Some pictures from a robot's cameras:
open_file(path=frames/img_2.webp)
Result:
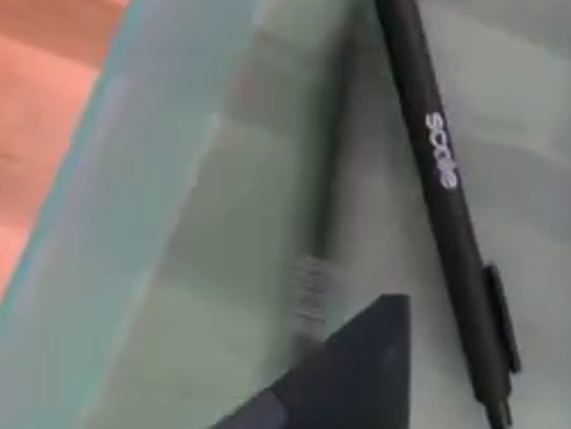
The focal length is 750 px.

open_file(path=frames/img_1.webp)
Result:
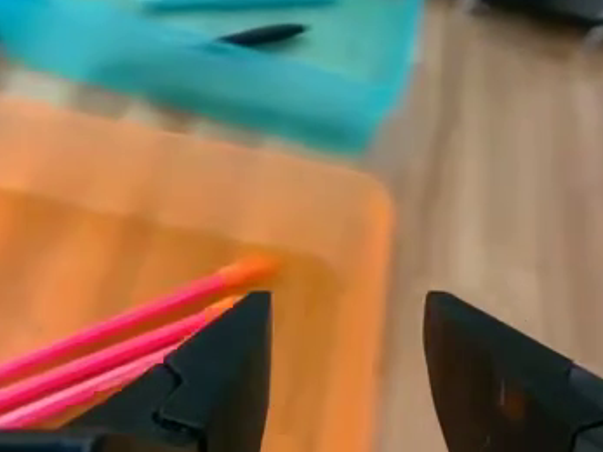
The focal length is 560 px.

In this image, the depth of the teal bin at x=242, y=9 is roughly 397 mm.
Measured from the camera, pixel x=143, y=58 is 313 mm away.
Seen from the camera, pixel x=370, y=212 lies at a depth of 265 mm.
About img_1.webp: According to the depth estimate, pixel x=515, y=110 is 382 mm from the camera.
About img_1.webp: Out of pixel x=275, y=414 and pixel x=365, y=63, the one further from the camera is pixel x=365, y=63.
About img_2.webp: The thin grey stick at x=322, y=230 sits 193 mm from the camera.
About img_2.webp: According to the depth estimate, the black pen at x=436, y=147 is 179 mm from the camera.
